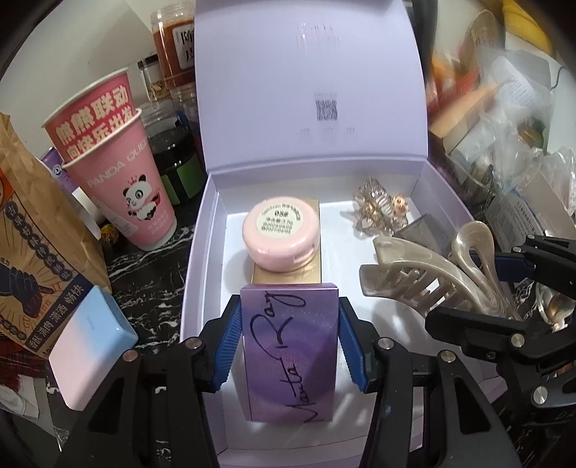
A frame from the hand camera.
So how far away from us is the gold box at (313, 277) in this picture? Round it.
Somewhere near 14 centimeters.

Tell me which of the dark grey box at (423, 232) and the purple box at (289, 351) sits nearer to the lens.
The purple box.

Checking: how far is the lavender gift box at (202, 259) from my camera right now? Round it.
The lavender gift box at (202, 259) sits about 15 centimeters away.

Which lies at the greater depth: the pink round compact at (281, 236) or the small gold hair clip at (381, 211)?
That would be the small gold hair clip.

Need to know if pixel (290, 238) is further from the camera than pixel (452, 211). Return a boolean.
false

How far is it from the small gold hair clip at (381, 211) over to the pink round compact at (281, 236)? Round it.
I'd say 11 centimeters.

